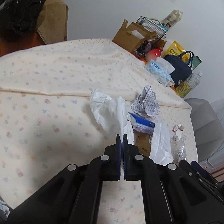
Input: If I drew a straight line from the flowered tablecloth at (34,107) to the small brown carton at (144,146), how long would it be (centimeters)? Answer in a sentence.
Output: In the real scene, the flowered tablecloth at (34,107) and the small brown carton at (144,146) are separated by 19.4 cm, point to point.
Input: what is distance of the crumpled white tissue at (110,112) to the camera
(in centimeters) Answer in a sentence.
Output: The crumpled white tissue at (110,112) is at a depth of 13.4 cm.
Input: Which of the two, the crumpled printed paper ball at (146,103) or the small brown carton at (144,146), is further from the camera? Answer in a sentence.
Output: Given the crumpled printed paper ball at (146,103) and the small brown carton at (144,146), the farther one from the lens is the crumpled printed paper ball.
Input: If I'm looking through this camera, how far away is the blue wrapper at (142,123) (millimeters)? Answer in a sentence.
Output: The camera is separated from the blue wrapper at (142,123) by 172 mm.
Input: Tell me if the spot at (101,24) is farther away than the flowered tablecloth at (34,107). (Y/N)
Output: Y
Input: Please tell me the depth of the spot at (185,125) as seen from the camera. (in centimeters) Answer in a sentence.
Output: The spot at (185,125) lies at roughly 37.6 cm from the camera.
